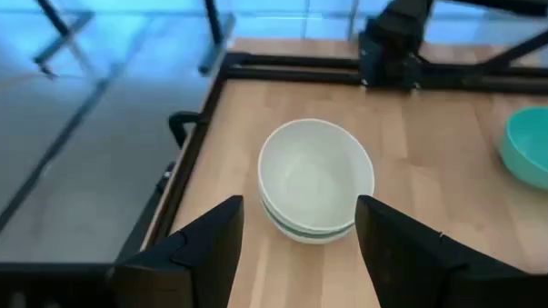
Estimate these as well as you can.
**What is the direct line distance between the spot at (149, 190) and the spot at (233, 85), in meters? Format: JSON**
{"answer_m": 1.138}

**Q: distance between the spot at (279, 206) and the spot at (98, 112), in meters? Format: JSON**
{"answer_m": 2.046}

**Which is the more faraway one, the spot at (426, 277) or the spot at (279, 206)? Format: JSON**
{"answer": "spot at (279, 206)"}

**Which of the spot at (98, 112) or the spot at (233, 85) is the shorter distance from the camera? Format: JSON**
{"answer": "spot at (233, 85)"}

**How far does the camera sit from the spot at (373, 243), in meters? Format: JSON**
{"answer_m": 0.088}

